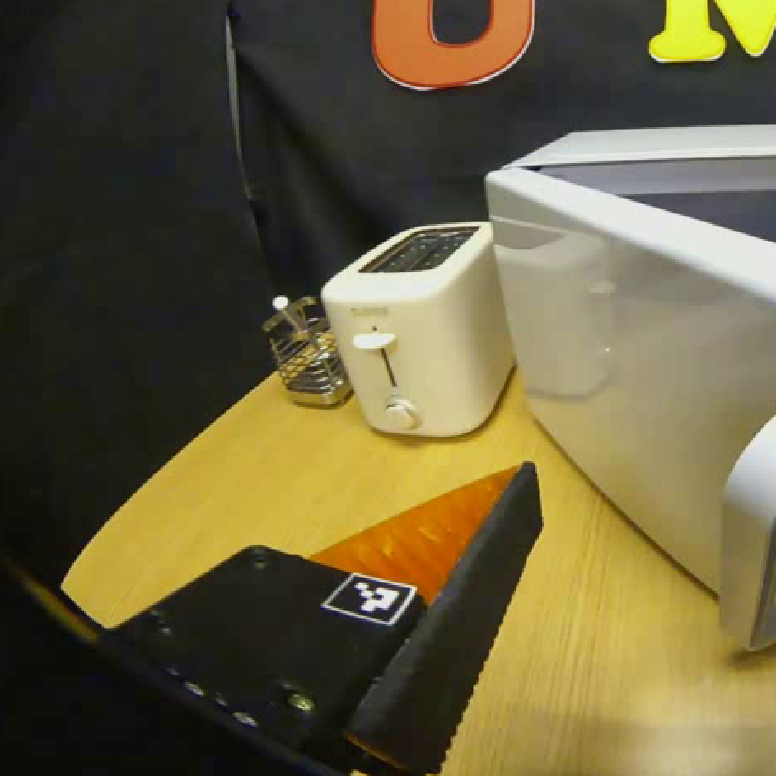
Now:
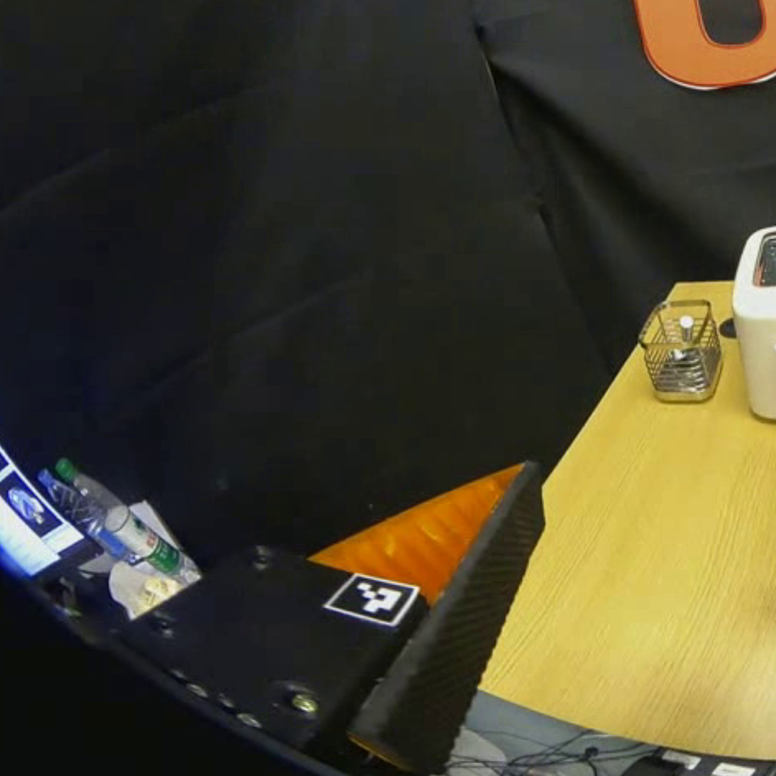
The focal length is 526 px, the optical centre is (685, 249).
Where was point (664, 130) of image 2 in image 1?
[378, 130]
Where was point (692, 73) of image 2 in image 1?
[412, 71]
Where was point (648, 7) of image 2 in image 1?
[385, 3]
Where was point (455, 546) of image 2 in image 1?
on the gripper
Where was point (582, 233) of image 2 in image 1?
[293, 236]
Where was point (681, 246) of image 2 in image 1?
hidden
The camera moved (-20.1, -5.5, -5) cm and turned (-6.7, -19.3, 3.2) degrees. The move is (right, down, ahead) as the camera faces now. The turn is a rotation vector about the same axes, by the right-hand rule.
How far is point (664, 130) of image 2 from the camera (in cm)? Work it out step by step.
In image 1: (378, 130)
Lens distortion: too large to triangulate
Estimated depth ≈ 82.1 cm
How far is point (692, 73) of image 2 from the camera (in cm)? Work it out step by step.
In image 1: (412, 71)
Lens distortion: too large to triangulate
Estimated depth ≈ 78.2 cm
